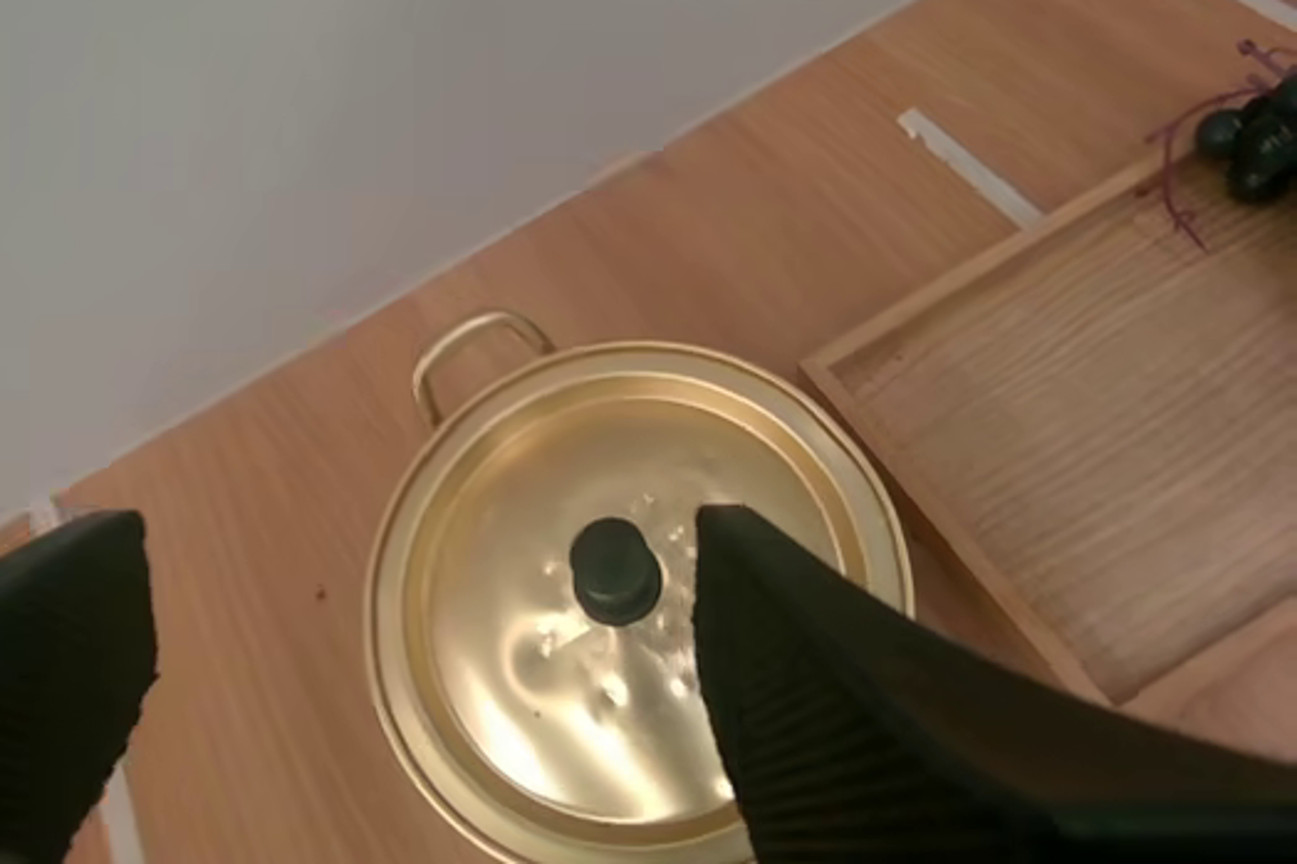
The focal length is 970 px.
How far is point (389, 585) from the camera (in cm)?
31.6
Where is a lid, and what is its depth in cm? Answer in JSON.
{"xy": [530, 644], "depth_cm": 29.6}
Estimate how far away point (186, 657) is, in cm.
40.0
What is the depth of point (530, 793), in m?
0.277
